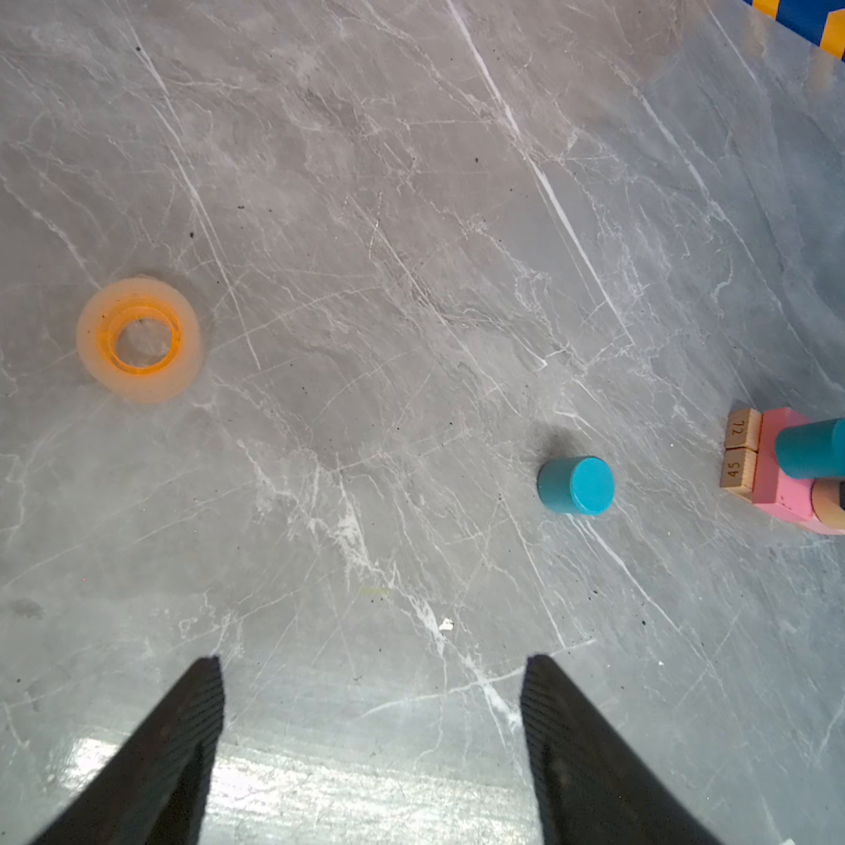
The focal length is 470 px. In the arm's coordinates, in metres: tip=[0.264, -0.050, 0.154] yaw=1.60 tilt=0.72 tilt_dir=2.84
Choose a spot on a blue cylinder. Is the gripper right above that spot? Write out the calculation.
Blue cylinder: at (821, 450)
Going straight down, the gripper lands at: (289, 589)
Error right in the picture ≈ 0.287 m
Error up in the picture ≈ 0.065 m
Picture right, in the arm's axes = (cos(yaw), sin(yaw)) = (cos(1.60), sin(1.60)) = (-0.029, 1.000)
Picture up, in the arm's axes = (-sin(yaw), cos(yaw)) = (-1.000, -0.029)
Move = error right × picture right + error up × picture up = 0.287 × (-0.029, 1.000) + 0.065 × (-1.000, -0.029) = (-0.073, 0.285) m
Target = tip + move = (0.264, -0.050) + (-0.073, 0.285) = (0.191, 0.235) m
Distance to move = √((-0.073)² + 0.285²) = 0.294 m
Lined up (within 0.02 m)? 0.294 ≥ 0.02, so no
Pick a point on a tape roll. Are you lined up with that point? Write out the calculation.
Tape roll: at (140, 297)
Going straight down, the gripper lands at: (289, 589)
Error right in the picture ≈ -0.073 m
Error up in the picture ≈ 0.125 m
Picture right, in the arm's axes = (cos(yaw), sin(yaw)) = (cos(1.60), sin(1.60)) = (-0.029, 1.000)
Picture up, in the arm's axes = (-sin(yaw), cos(yaw)) = (-1.000, -0.029)
Move = error right × picture right + error up × picture up = -0.073 × (-0.029, 1.000) + 0.125 × (-1.000, -0.029) = (-0.123, -0.077) m
Target = tip + move = (0.264, -0.050) + (-0.123, -0.077) = (0.141, -0.127) m
Distance to move = √((-0.123)² + (-0.077)²) = 0.145 m
Lined up (within 0.02 m)? 0.145 ≥ 0.02, so no
